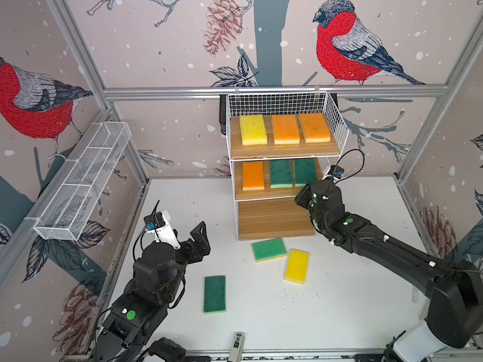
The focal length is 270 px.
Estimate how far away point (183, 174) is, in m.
1.27
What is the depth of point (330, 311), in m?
0.86
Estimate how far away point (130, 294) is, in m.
0.51
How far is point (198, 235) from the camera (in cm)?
60.6
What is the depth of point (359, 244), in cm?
57.8
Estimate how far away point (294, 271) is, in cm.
94.4
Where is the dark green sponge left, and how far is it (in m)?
(214, 287), 0.887 m
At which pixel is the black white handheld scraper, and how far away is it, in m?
(238, 339), 0.767 m
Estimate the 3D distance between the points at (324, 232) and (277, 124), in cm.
34.1
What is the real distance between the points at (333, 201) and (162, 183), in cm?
87.8
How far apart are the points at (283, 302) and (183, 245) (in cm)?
44.1
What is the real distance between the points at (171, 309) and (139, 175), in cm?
81.9
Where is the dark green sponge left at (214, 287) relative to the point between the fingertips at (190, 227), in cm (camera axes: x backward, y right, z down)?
-19.4, 3.0, 21.7
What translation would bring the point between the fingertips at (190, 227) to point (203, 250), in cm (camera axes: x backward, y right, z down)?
6.8, 4.7, 4.6
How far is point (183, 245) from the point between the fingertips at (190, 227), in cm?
10.9
